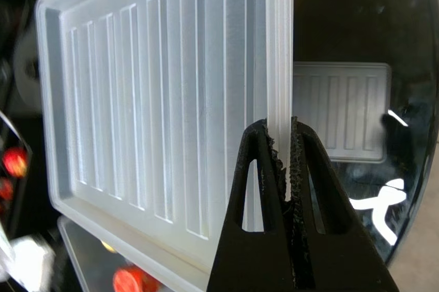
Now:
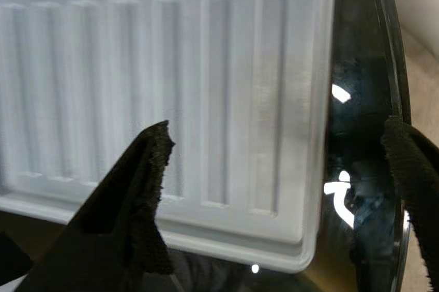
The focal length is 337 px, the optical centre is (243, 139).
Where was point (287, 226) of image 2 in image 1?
[368, 116]
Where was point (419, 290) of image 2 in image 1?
out of view
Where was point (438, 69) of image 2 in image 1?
out of view
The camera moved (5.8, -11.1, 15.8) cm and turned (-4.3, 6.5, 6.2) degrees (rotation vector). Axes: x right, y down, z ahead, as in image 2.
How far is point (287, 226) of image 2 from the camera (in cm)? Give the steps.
Same point in image 1: (368, 116)
Lens distortion: small
With the camera's turn undone = (368, 116) rotated by (4.3, -6.5, -6.2) degrees = (323, 81)
Disparity in y = 81 − 226 = -145 px
Pixels from centre = 81 − 139 = -58 px
Depth = (focal length × move down − pixels from centre × move ahead) / disparity = (337 × (-11.1) − (-58) × 15.8) / (-145) = (-3740.7 − (-916.4)) / (-145) = -2824.3 / (-145) = 19.5 cm
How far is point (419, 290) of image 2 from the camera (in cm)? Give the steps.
Same point in image 1: out of view, so can't triangulate
Depth by eye ≈ 57.3 cm
